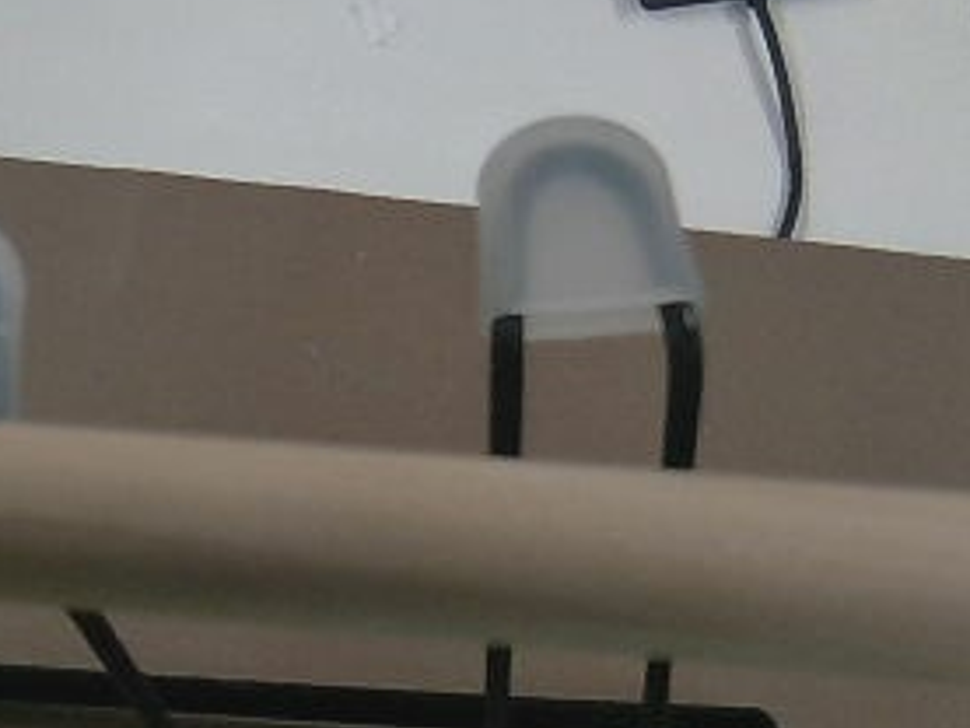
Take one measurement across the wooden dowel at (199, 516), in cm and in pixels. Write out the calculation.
True span ≈ 1.3 cm
Edges: (192, 610), (206, 439)
Span in the image = √((206 - 192)² + (610 - 439)²) = 172 px
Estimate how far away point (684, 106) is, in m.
0.521
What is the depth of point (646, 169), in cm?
15.7
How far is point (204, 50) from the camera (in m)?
0.544
